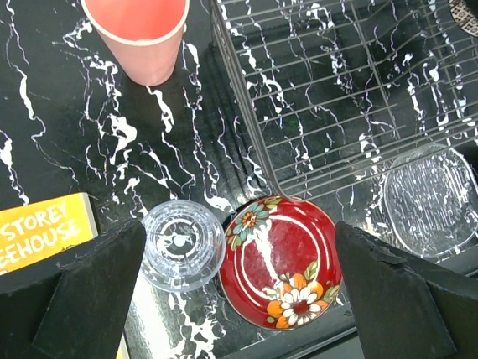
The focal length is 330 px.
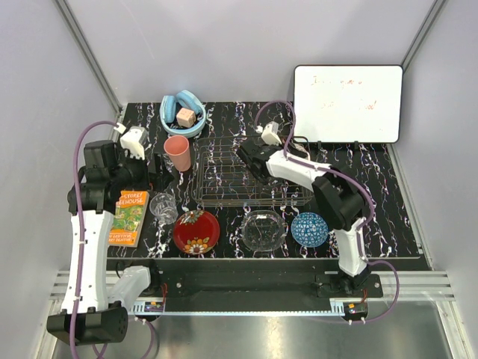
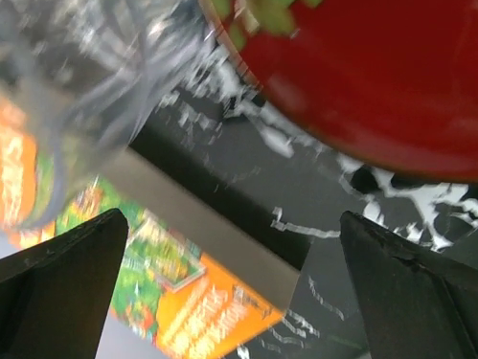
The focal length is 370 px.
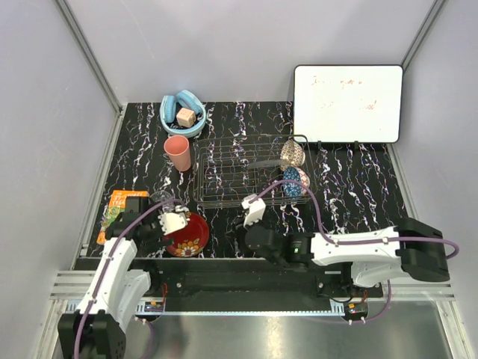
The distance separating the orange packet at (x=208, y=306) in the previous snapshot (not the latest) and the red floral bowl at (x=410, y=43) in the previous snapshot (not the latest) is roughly 160 millimeters.
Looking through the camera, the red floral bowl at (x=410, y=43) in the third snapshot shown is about 110 millimeters away.
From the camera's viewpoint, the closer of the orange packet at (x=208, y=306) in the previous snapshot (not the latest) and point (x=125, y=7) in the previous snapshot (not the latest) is point (x=125, y=7) in the previous snapshot (not the latest).
